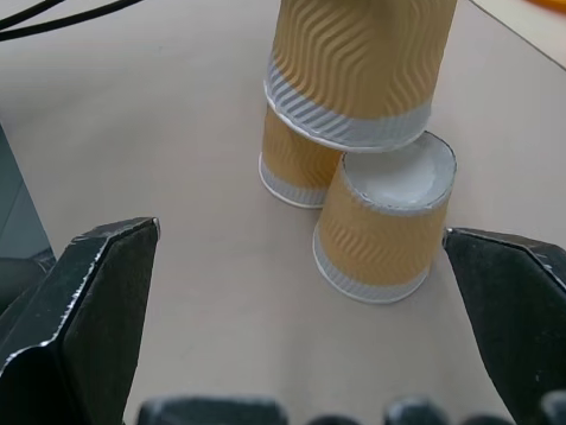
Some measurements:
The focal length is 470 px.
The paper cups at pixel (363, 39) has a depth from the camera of 165 mm.
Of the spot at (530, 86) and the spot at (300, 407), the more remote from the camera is the spot at (530, 86).
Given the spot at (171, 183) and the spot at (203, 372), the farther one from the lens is the spot at (171, 183).
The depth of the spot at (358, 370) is 246 mm.
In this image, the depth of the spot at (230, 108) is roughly 344 mm.
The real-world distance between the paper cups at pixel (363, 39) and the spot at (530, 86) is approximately 255 mm.
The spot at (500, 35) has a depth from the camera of 393 mm.
